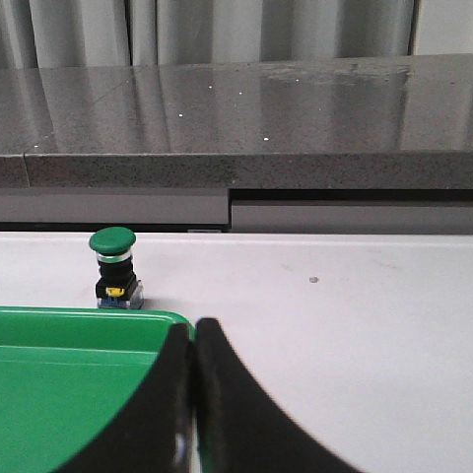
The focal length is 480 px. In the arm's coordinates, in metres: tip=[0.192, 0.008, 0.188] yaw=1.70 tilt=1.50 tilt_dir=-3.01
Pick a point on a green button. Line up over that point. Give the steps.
Green button: pixel (111, 240)
Spot straight below the gripper: below the image
Gap right in the image ≈ -0.072 m
Gap up in the image ≈ 0.260 m
Image right, in the arm's axes = (cos(yaw), sin(yaw)) = (cos(1.70), sin(1.70)) = (-0.129, 0.992)
Image up, in the arm's axes = (-sin(yaw), cos(yaw)) = (-0.992, -0.129)
Move = gap right × image right + gap up × image up = -0.072 × (-0.129, 0.992) + 0.260 × (-0.992, -0.129) = (-0.249, -0.105) m
Goal = tip + move = (0.192, 0.008) + (-0.249, -0.105) = (-0.057, -0.097) m
Distance to move = √((-0.249)² + (-0.105)²) = 0.270 m
Already lined up (within 0.02 m)? 0.270 ≥ 0.02, so no
